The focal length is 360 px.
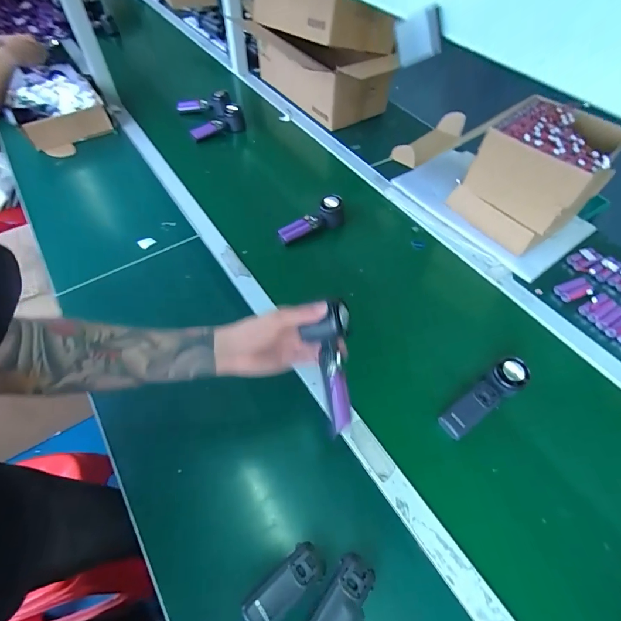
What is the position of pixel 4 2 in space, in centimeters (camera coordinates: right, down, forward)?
(-109.4, -110.1, 124.9)

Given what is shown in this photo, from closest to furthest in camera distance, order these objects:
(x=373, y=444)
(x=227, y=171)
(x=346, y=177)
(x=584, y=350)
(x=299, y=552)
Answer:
(x=299, y=552)
(x=373, y=444)
(x=584, y=350)
(x=346, y=177)
(x=227, y=171)

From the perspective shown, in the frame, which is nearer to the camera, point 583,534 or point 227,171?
point 583,534

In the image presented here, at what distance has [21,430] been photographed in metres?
1.029

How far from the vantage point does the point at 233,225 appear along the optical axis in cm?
141.1

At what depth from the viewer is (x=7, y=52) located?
3.481 ft

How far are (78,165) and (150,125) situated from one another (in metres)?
0.439

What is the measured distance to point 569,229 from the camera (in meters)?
0.800

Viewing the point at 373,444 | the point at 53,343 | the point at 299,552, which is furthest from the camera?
the point at 373,444

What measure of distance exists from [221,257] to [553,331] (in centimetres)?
67.4

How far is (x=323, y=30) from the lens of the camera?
873 millimetres

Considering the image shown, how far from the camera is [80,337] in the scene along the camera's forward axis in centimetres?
38.3

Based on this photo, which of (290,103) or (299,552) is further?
(290,103)

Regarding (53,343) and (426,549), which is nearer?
(53,343)

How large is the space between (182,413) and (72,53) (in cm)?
133.3

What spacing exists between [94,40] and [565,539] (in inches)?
61.67

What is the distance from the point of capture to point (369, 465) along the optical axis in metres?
0.536

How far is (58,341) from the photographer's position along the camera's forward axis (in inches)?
14.72

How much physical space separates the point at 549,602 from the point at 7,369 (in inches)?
28.26

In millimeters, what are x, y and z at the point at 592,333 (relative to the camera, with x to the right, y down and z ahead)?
(538, 43, 683)

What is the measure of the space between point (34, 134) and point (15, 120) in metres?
0.044

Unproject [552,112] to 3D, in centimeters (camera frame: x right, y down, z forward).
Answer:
(47.2, -38.7, 68.5)

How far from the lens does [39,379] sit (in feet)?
1.225
